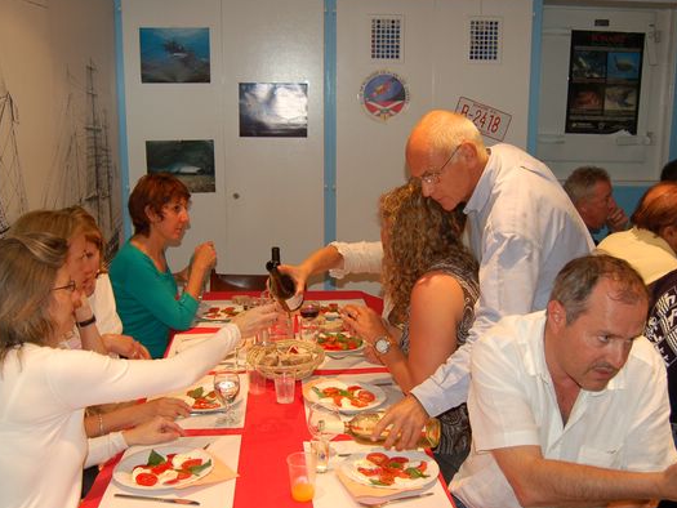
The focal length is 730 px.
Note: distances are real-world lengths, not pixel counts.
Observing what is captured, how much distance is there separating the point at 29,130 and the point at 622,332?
2.74 metres

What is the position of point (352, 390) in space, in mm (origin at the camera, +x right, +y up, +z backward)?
(50, -471, -2500)

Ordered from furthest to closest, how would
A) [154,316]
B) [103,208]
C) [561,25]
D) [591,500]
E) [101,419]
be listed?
[561,25], [103,208], [154,316], [101,419], [591,500]

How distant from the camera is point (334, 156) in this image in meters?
5.30

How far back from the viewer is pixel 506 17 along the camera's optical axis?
5.18 meters

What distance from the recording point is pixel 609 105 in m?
5.84

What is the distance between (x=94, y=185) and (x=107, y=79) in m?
0.83

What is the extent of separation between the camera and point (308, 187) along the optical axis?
17.5ft

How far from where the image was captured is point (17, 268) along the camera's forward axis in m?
1.88

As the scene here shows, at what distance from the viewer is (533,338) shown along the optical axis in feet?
6.11

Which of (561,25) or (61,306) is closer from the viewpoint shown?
(61,306)

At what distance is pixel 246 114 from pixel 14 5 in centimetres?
214

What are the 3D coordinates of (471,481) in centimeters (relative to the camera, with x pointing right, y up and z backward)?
(38, -66, -207)

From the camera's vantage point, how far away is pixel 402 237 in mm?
2575

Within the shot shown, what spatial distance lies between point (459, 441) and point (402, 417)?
543 mm

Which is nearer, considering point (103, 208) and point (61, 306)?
point (61, 306)

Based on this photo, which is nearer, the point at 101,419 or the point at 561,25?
the point at 101,419

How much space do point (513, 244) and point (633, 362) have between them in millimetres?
696

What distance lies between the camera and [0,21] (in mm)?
3050

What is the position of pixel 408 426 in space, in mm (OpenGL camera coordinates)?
(203, -500, -2090)

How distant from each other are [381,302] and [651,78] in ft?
11.1

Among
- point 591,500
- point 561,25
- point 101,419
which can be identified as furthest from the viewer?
point 561,25

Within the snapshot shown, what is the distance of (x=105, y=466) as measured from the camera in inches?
82.6
